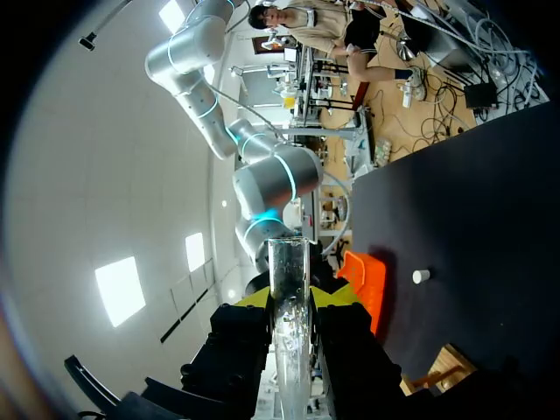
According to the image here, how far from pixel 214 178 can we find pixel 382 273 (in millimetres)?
3982

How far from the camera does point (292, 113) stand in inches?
197.21

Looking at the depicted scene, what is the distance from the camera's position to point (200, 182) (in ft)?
10.731

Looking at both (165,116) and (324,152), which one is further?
(324,152)

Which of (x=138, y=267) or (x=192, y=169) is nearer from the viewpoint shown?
(x=138, y=267)

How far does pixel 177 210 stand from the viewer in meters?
2.440

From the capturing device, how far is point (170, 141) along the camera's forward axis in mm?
2098

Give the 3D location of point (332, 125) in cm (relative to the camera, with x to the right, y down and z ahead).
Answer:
(90.2, -195.2, 345.5)

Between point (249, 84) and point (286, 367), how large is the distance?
6677mm

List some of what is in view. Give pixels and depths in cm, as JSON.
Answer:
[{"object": "test tube", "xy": [289, 289], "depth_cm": 12.1}]

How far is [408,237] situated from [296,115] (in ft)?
17.250

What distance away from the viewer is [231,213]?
5.005m

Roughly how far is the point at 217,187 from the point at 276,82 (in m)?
3.969

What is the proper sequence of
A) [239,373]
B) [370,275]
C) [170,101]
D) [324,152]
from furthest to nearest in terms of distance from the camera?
[324,152] > [170,101] > [370,275] > [239,373]

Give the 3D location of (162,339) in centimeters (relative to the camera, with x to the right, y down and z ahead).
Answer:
(-163.8, 154.3, 159.1)

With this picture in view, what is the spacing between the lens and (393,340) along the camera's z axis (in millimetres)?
309

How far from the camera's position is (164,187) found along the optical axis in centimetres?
207.9

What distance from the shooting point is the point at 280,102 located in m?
4.969
